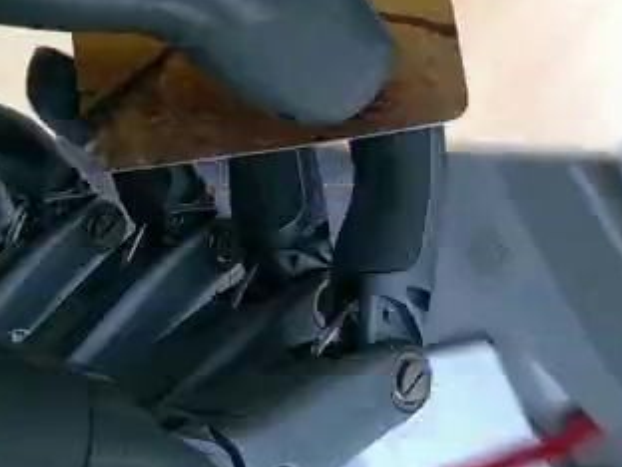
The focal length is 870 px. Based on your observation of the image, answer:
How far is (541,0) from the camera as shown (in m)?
0.44

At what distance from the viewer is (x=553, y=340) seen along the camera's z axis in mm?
1376

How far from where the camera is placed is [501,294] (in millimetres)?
1467

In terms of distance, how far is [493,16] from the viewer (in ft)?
1.42

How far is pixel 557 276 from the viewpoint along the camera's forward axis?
1.35m

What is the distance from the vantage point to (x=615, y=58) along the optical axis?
529mm

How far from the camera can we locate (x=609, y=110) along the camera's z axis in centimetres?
58.9

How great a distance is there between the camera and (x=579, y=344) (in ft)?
4.35
